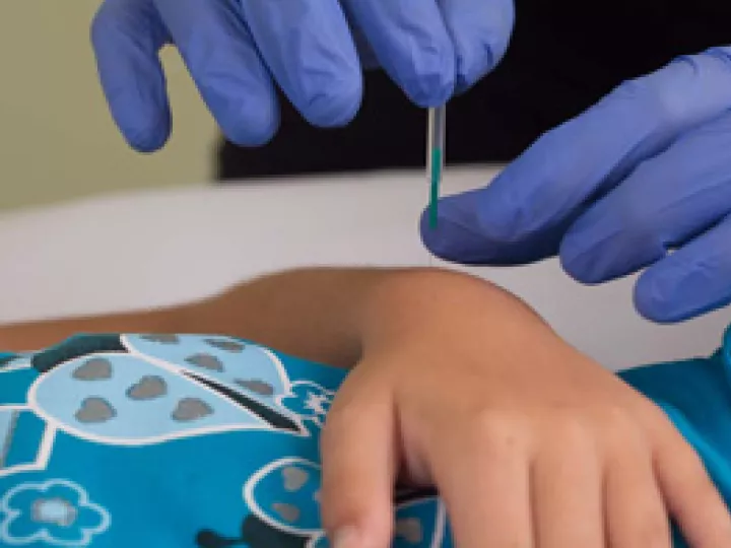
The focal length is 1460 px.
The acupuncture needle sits 410 millimetres from the camera.
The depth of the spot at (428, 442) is 342 millimetres.
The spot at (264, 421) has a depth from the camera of 364 millimetres.
